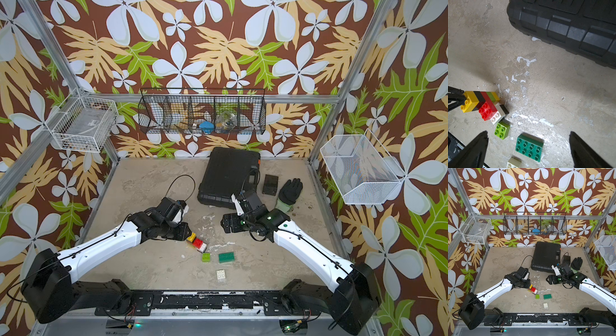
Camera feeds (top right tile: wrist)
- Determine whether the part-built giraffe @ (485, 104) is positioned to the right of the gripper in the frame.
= No
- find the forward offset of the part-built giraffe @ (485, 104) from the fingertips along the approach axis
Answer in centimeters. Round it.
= 12
